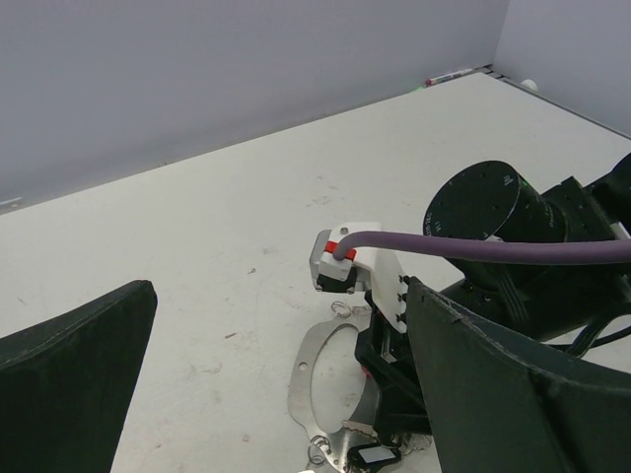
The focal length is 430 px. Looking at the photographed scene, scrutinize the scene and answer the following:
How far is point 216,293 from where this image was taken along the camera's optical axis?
0.49 meters

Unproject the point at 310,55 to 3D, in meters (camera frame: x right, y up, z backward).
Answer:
(-0.010, 0.316, -0.749)

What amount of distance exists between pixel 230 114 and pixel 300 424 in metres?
0.54

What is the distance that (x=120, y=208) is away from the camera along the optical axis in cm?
60.5

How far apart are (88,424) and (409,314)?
102 mm

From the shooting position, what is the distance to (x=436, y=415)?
11.9cm

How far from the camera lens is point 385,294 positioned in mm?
278

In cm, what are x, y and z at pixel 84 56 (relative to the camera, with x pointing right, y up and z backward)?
(-31.9, 24.9, -57.1)

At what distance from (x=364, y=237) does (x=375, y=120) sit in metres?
0.58

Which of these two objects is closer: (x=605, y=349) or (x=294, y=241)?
(x=605, y=349)

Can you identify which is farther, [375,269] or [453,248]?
[375,269]

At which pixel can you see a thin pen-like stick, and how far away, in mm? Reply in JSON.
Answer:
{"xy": [452, 75], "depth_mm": 936}

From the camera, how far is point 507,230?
0.687 ft

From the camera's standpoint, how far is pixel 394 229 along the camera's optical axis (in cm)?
56.8

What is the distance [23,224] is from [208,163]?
0.28 m

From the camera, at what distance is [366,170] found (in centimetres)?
66.5

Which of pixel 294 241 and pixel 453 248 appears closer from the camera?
pixel 453 248

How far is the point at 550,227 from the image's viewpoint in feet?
0.72
